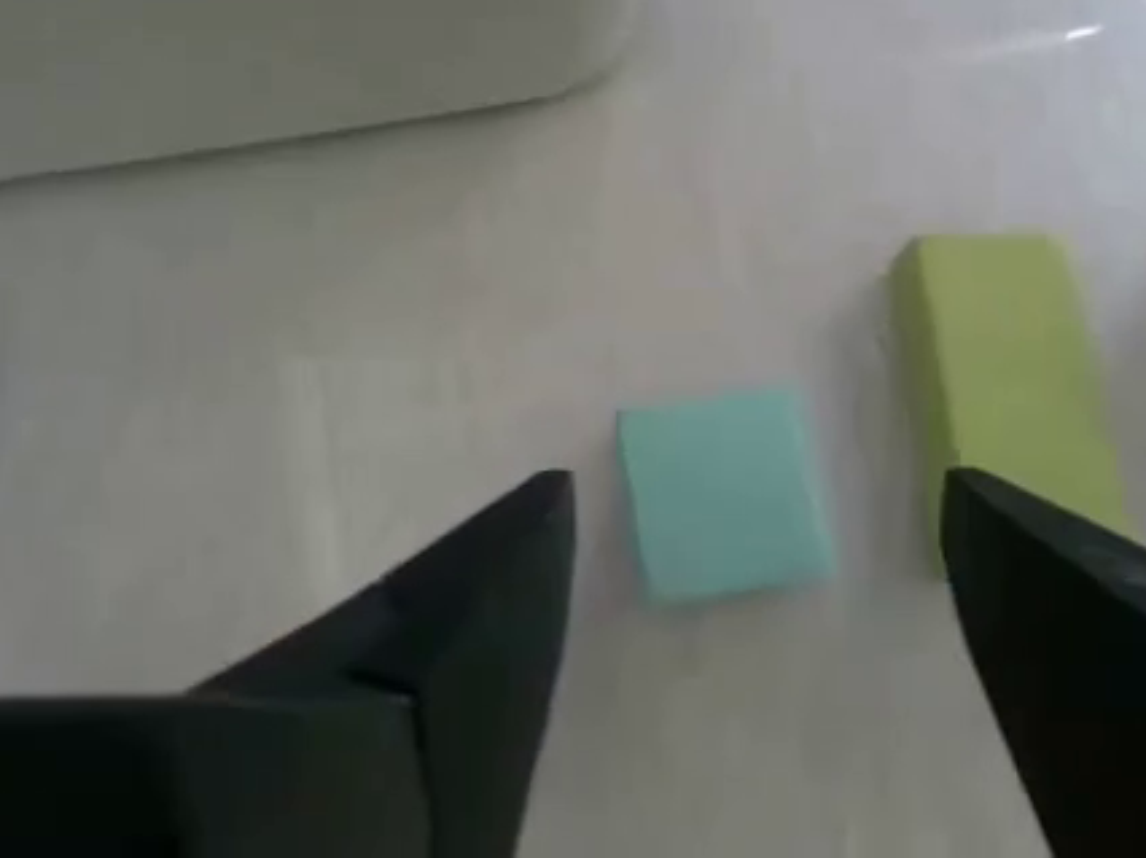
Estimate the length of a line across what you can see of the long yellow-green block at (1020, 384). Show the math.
Physical span: about 3.3 cm
Endpoints: (909, 404), (1095, 371)
Span in pixels = sqrt((1095 - 909)^2 + (404 - 371)^2) = 189 px
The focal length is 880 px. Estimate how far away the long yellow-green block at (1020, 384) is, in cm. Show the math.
Distance = focal length * physical span / span in pixels = 880 * 3.3 / 189 = 15.4 cm
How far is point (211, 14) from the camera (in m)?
0.125
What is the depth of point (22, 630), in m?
0.133
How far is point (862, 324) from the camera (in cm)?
17.1
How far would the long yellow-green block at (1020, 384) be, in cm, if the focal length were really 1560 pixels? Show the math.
Distance = focal length * physical span / span in pixels = 1560 * 3.3 / 189 = 27.2 cm
